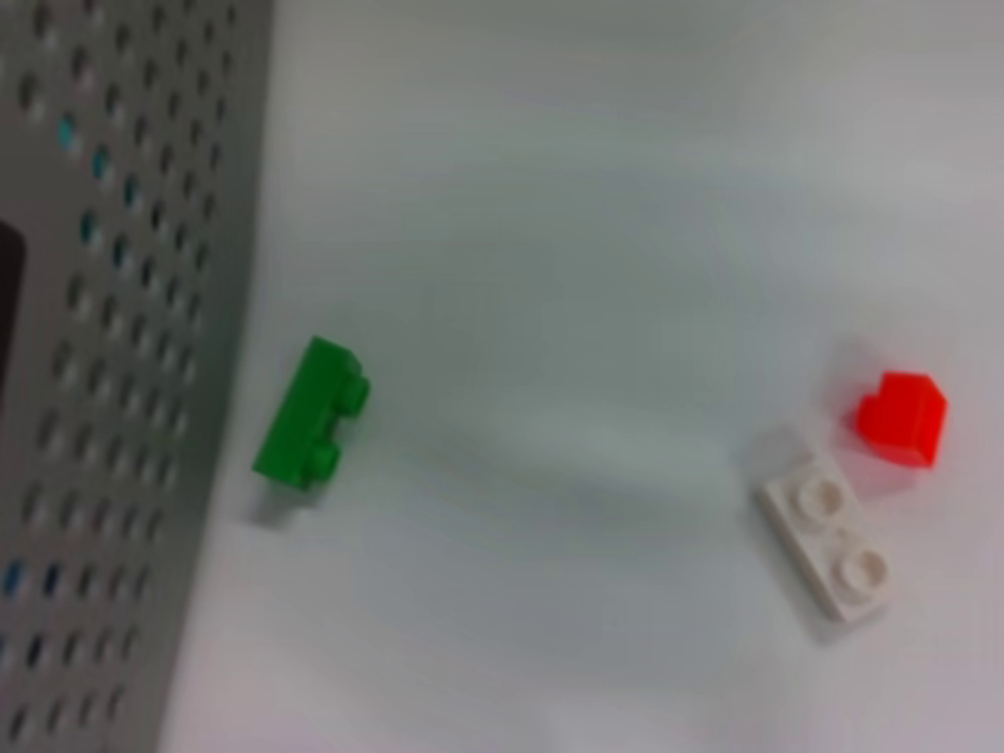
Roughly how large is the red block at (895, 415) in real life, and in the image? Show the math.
Physical size ≈ 1.9 cm
Endpoints: (885, 459), (906, 372)
Size in pixels = √((906 − 885)² + (459 − 372)²) = 89 px
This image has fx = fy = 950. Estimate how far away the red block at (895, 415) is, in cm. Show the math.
Distance from the camera = focal length × physical size ÷ size in pixels = 950 × 1.9 ÷ 89 = 20.3 cm
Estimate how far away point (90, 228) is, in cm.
14.4
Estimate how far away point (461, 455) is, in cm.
21.4
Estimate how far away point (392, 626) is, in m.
0.208
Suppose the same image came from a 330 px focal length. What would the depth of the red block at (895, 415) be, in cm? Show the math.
Distance from the camera = focal length × physical size ÷ size in pixels = 330 × 1.9 ÷ 89 = 7.0 cm
